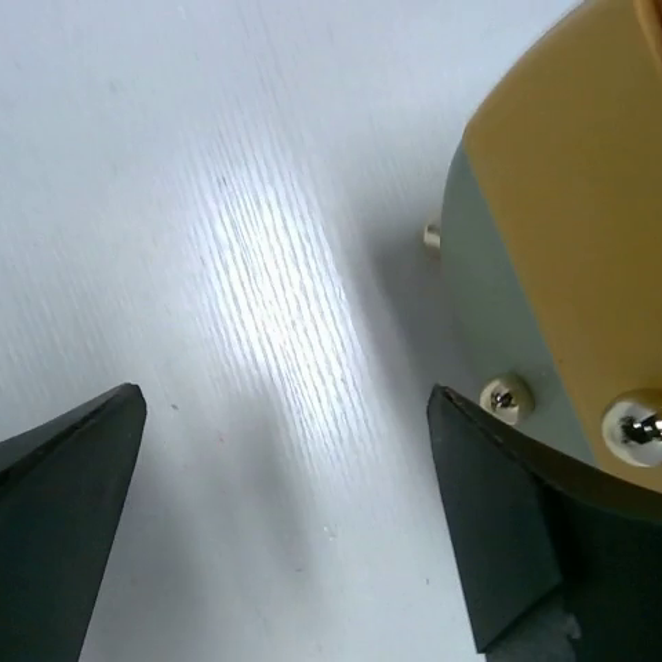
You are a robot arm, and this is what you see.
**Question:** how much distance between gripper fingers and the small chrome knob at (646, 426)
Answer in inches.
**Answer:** Right now, the small chrome knob at (646, 426) is 3.9 in from the gripper tips.

